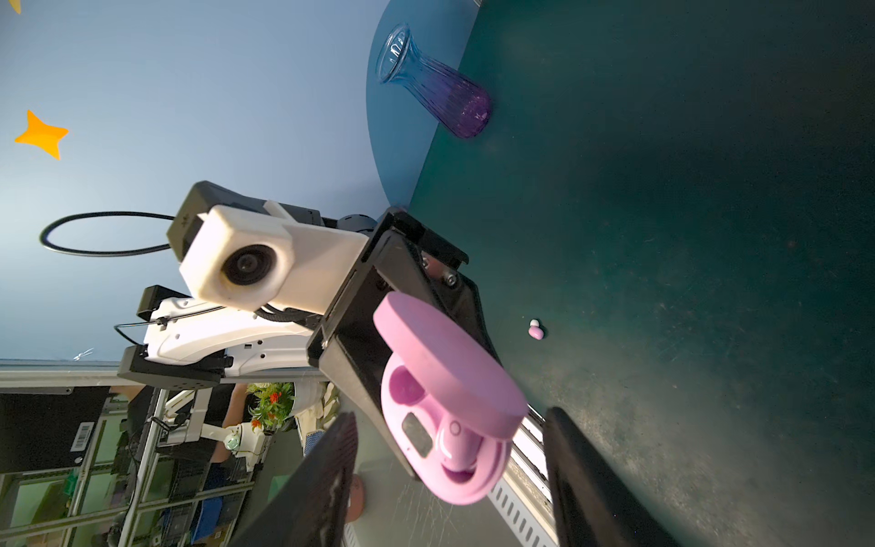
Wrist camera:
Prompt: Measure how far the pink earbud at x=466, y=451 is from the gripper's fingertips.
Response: 0.4in

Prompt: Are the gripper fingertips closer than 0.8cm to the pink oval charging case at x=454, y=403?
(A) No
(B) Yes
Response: A

